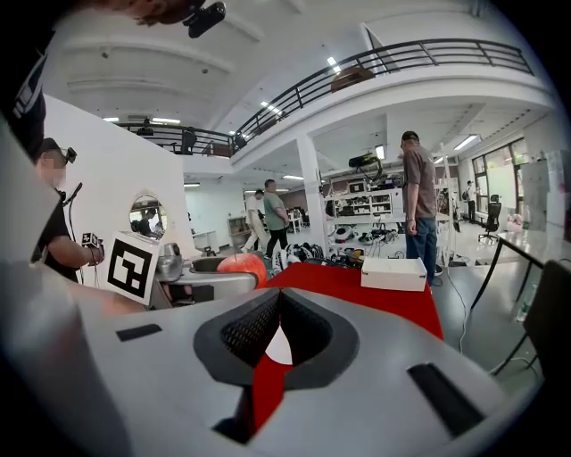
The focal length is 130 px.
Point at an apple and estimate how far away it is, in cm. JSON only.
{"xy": [243, 265], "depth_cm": 18.8}
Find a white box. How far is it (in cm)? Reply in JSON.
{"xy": [393, 273], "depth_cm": 39.5}
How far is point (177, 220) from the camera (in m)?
1.439
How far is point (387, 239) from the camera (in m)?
1.817
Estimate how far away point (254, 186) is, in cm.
579.2
